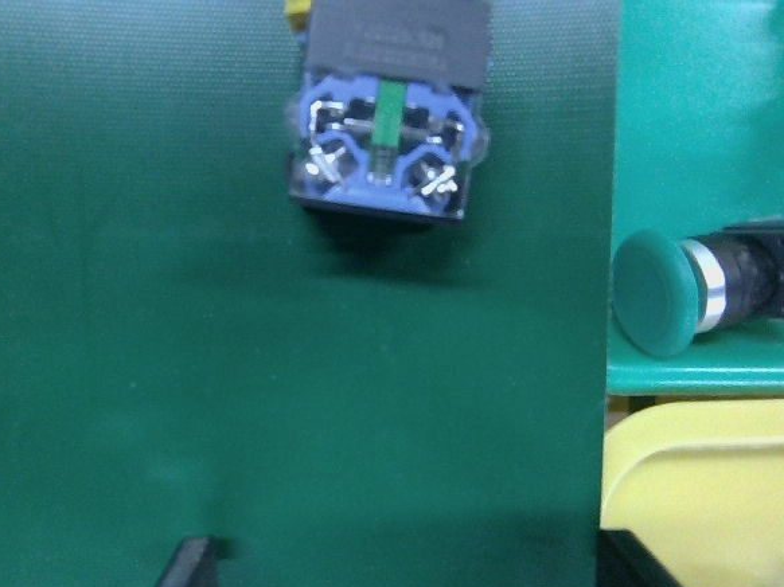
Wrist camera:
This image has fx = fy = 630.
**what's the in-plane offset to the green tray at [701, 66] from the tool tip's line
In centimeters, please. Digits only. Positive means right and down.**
+10.2, -13.7

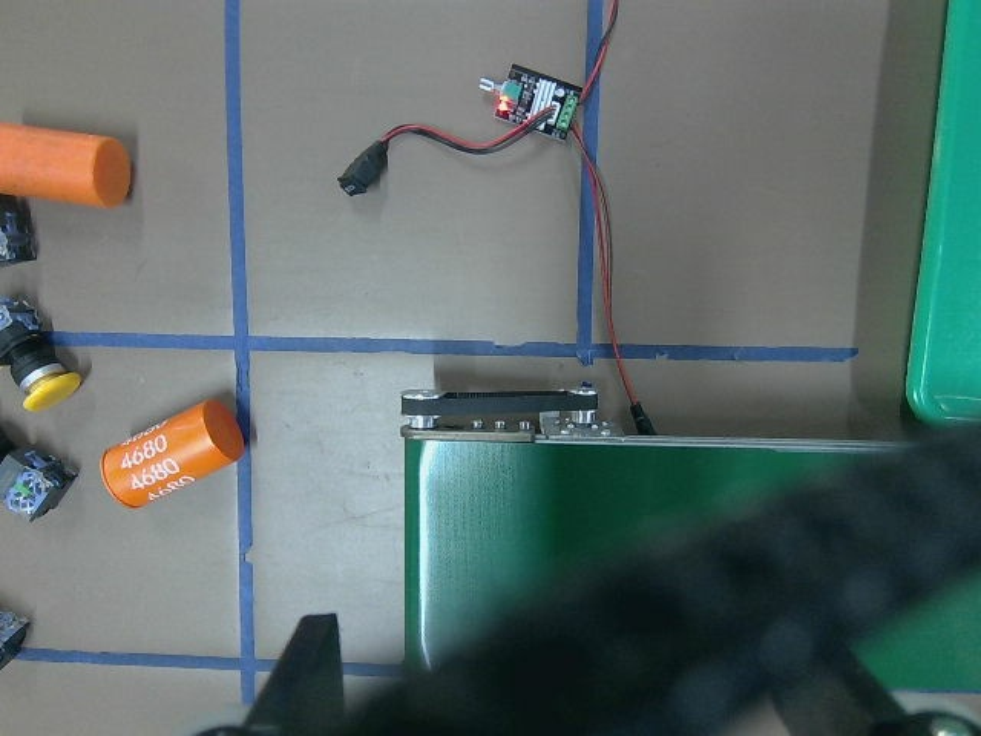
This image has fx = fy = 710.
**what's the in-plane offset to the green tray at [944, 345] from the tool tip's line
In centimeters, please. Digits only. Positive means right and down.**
+28.7, -3.8

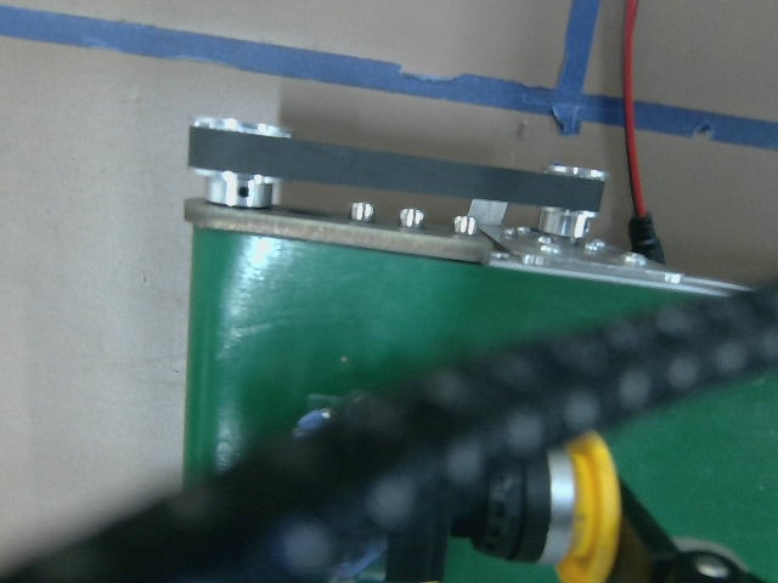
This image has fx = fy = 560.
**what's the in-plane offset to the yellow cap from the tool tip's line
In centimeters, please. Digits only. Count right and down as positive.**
+3.5, +0.5

